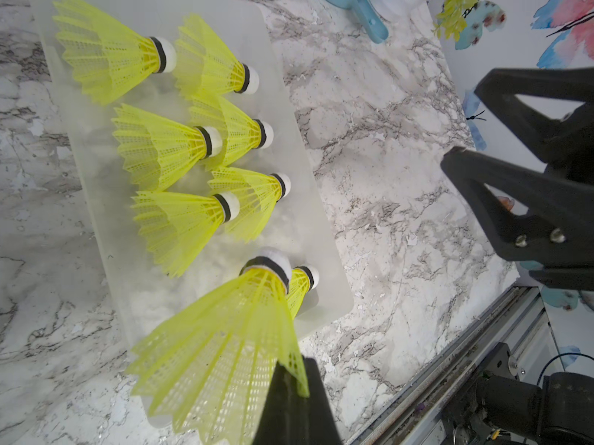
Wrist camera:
Input: Camera distance of the spot at pixel [536, 388], in cm?
Output: 31.7
Input: Determine whether the spot at pixel [448, 165] is located at a distance greater than 31 cm from the camera.
Output: no
Input: Compute the norm of the vector from the spot at pixel [448, 165] to the spot at pixel [322, 155]. Measure in cm.
Output: 18.9
Input: the depth at the spot at pixel [157, 201], in cm?
Output: 15.6
Input: Need depth of the spot at pixel [235, 157] from the camera. Measure in cm.
Output: 20.8
Input: Range to the spot at pixel [322, 155], in cm?
Output: 32.2
Input: Find the depth of the spot at pixel [229, 173]. Measure in cm.
Output: 19.4
